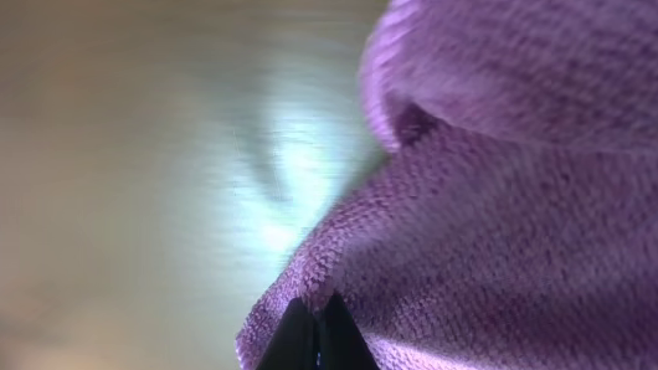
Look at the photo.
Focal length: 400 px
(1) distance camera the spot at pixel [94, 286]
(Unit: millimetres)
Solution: 160 millimetres
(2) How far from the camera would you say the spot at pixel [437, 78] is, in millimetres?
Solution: 83 millimetres
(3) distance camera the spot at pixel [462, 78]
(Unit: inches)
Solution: 3.2 inches
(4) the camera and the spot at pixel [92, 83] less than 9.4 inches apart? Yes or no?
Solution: yes
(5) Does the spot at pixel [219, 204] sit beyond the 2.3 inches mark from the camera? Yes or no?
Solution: yes
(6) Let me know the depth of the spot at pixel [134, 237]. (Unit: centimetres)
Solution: 14.1 centimetres
